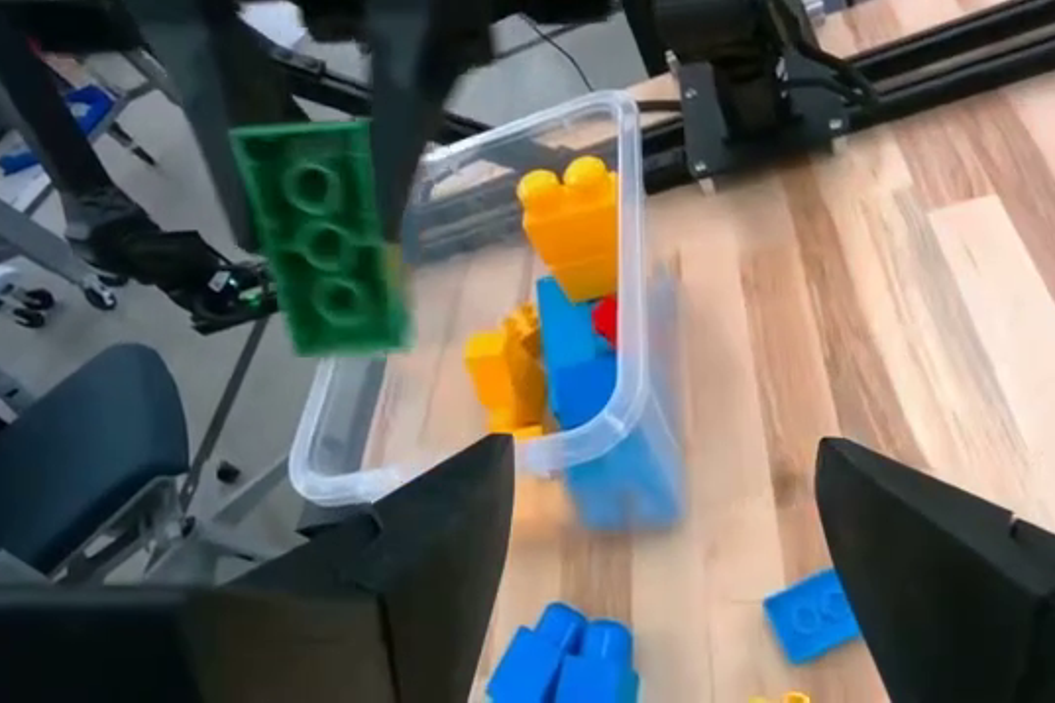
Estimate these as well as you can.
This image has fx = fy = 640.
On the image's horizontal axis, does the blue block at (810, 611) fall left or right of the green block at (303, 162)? Right.
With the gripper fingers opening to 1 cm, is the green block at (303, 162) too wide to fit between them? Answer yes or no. Yes.
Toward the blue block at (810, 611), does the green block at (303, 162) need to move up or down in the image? Down.
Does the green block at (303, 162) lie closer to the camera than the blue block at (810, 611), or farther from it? Closer.
